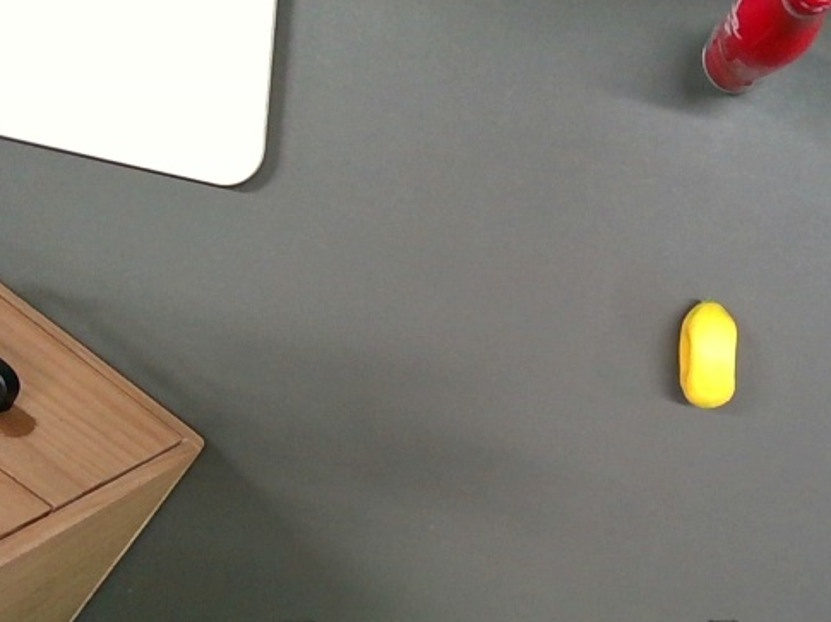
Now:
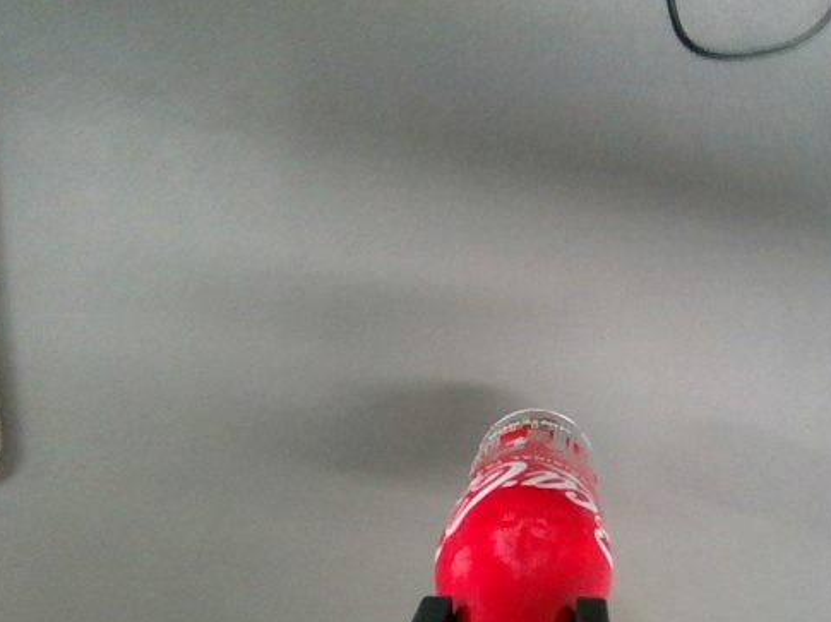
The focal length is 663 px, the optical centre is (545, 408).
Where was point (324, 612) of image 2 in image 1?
[506, 323]
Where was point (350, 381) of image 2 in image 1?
[560, 118]
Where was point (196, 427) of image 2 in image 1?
[428, 149]
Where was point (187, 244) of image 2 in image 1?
out of view
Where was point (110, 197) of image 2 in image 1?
out of view
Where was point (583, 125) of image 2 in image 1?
out of view
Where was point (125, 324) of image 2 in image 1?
[386, 55]
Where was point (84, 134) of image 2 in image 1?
out of view
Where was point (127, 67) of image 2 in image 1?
out of view
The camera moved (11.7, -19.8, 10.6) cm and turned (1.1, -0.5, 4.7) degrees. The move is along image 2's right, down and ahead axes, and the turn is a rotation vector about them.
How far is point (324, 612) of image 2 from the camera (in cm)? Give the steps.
Same point in image 1: (506, 323)
Lens distortion: small
Without the rotation = (506, 323) rotated by (-1.1, 0.5, -4.7) degrees = (506, 339)
Disparity in y = 339 - 612 = -273 px
Pixels from centre = 339 - 408 = -69 px
Depth = (focal length · move down - pixels from centre · move ahead) / disparity = (663 · (-19.8) - (-69) · 10.6) / (-273) = (-13127.4 - (-731.4)) / (-273) = -12396 / (-273) = 45.4 cm
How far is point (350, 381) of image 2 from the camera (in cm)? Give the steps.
Same point in image 1: (560, 118)
Lens distortion: small
Without the rotation = (560, 118) rotated by (-1.1, 0.5, -4.7) degrees = (543, 133)
Disparity in y = 133 - 381 = -248 px
Pixels from centre = 133 - 408 = -275 px
Depth = (focal length · move down - pixels from centre · move ahead) / disparity = (663 · (-19.8) - (-275) · 10.6) / (-248) = (-13127.4 - (-2915)) / (-248) = -10212.4 / (-248) = 41.2 cm
